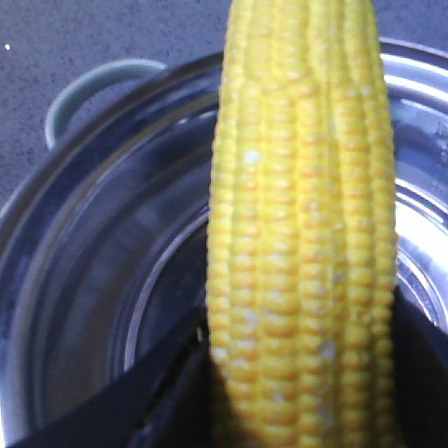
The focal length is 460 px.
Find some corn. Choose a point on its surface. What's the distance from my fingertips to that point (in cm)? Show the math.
Where the fingertips would meet: pixel (303, 339), depth ≈ 11.7 cm
Corn: pixel (301, 243), depth ≈ 9.4 cm
Forward = object depth - fingertip depth = 9.4 - 11.7 = -2.3 cm
Right of the fingertips ≈ -0.1 cm
Down from the fingertips ≈ -2.6 cm
Distance = sqrt(forward^2 + right^2 + down^2) = sqrt((-2.3)^2 + (-0.1)^2 + (-2.6)^2) = 3.5 cm
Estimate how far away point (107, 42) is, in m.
0.411
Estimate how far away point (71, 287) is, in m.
0.183
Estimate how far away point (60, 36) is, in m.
0.416
